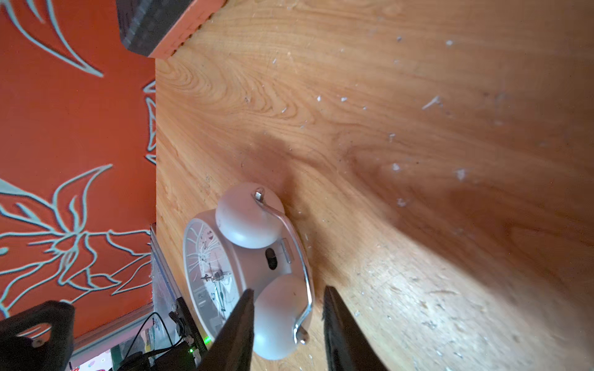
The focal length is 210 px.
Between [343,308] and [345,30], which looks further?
[345,30]

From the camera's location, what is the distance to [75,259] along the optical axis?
46.0 cm

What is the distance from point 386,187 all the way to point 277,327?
3.94 inches

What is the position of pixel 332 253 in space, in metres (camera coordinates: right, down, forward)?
(0.029, 0.047, 0.146)

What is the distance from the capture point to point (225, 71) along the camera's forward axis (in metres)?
0.211

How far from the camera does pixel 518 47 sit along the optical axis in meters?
0.075

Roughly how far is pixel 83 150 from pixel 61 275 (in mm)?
282

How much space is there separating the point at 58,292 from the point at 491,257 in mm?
747

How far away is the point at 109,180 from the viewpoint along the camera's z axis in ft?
1.436

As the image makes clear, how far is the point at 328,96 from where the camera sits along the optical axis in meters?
0.133

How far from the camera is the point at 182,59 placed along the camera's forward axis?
0.916ft

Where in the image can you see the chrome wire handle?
(302, 335)

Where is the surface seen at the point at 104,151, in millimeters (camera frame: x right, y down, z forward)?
(-369, -54, 412)

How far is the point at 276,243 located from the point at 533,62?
14.4 centimetres

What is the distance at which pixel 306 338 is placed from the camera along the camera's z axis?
5.21 inches

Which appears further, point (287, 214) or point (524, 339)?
point (287, 214)

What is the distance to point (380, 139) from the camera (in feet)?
0.373

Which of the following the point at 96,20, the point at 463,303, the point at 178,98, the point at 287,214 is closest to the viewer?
the point at 463,303
